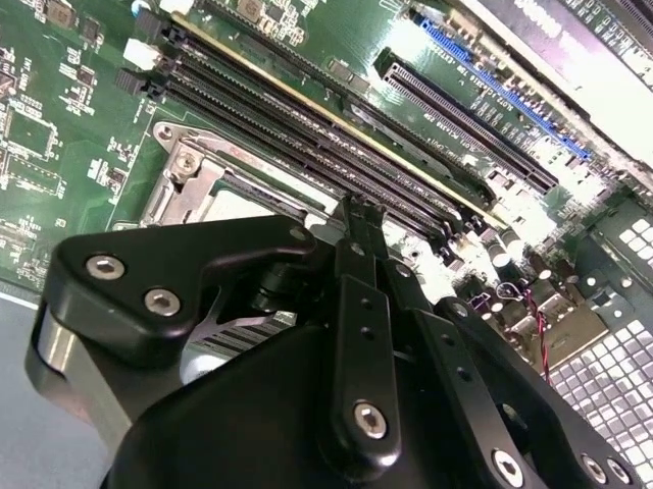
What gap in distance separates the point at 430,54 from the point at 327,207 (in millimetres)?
74

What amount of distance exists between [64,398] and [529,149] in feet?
0.588

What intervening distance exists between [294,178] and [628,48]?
134mm

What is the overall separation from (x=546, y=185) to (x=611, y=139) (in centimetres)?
8.3

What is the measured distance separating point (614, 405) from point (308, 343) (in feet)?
0.540

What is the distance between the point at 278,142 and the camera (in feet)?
0.522

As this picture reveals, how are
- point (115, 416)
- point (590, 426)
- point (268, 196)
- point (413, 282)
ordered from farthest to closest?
point (268, 196) > point (413, 282) > point (590, 426) > point (115, 416)

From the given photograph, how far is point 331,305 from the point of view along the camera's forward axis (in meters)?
0.095

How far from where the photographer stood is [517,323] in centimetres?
21.2

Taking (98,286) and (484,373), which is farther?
(484,373)

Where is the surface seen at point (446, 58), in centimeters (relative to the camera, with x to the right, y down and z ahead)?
(4.5, -6.7, 14.8)

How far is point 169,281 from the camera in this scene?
0.077 meters

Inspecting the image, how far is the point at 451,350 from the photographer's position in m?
0.089

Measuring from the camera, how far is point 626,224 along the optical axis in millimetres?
181

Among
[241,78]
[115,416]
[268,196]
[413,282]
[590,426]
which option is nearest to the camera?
[115,416]

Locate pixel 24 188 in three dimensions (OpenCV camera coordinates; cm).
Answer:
(-13.0, -2.3, 17.3)

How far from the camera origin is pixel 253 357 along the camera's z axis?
0.076 metres

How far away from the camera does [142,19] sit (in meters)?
0.121

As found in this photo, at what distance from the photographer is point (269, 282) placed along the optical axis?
0.354 feet

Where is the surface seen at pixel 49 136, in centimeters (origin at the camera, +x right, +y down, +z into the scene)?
(-11.0, -4.2, 15.9)

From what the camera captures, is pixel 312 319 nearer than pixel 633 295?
Yes

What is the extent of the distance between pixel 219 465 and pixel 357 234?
0.089 m

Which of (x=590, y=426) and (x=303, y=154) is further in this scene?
(x=303, y=154)
